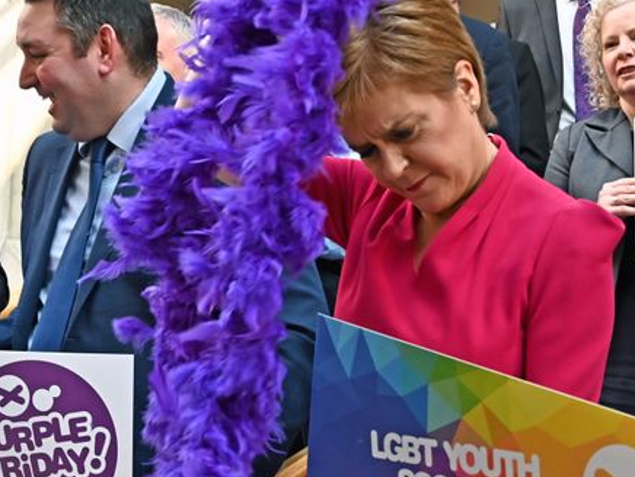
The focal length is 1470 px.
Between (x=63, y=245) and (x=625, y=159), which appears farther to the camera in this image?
(x=625, y=159)

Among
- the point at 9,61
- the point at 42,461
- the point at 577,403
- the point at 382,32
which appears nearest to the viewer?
the point at 577,403

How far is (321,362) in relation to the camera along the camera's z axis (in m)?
1.84

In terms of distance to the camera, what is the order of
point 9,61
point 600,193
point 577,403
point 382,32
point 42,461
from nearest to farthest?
point 577,403
point 382,32
point 42,461
point 600,193
point 9,61

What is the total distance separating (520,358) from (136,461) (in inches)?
40.1

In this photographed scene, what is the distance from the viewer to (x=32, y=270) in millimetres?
3055

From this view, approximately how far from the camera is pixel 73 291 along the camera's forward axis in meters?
2.88

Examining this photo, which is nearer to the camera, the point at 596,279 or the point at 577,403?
the point at 577,403

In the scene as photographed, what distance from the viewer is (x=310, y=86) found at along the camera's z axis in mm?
1822

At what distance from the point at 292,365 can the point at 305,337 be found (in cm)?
6

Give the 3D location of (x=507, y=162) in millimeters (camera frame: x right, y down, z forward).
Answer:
(269, -107, 2072)

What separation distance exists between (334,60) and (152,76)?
4.35ft

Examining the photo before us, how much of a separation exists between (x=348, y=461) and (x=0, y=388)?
3.68ft

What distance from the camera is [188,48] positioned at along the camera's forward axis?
85.1 inches

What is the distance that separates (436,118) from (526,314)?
0.29 m

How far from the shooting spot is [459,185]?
2.03 metres

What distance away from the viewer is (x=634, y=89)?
3.89m

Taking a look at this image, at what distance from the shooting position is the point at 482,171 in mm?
2067

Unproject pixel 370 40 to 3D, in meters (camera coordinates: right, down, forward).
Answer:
(0.07, -0.26, 1.92)

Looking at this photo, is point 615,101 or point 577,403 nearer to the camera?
point 577,403

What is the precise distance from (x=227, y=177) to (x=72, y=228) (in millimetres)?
1155

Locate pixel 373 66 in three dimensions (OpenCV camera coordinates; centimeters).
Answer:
(7, -22, 192)

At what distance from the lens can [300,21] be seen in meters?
1.84
